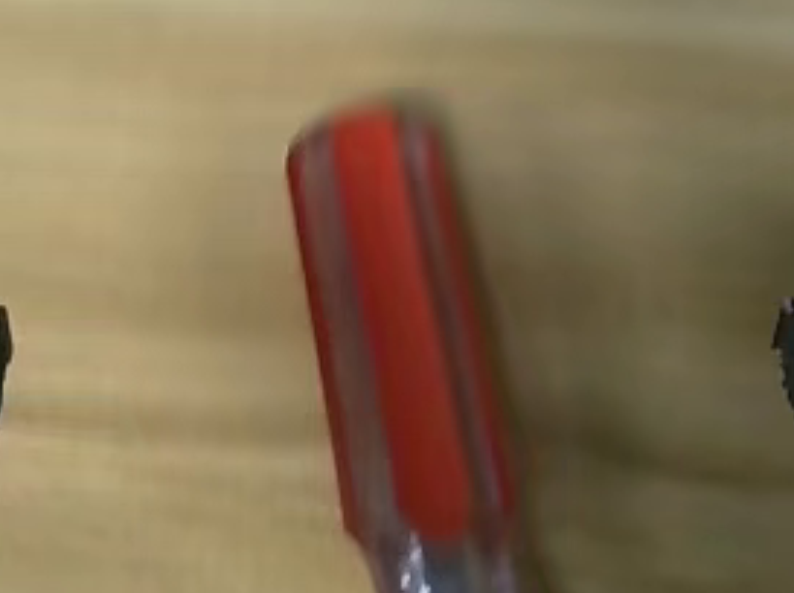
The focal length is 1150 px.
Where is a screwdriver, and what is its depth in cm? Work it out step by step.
Location: (411, 446)
Opposite edges: (350, 530), (513, 501)
Size in pixels = sqrt((513 - 350)**2 + (530 - 501)**2) = 166 px
True size ~ 2.2 cm
Distance from the camera = focal length * true size / size in pixels = 1150 * 2.2 / 166 = 15.2 cm
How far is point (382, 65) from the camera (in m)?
0.191
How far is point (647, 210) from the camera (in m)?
0.178
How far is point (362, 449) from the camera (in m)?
0.155
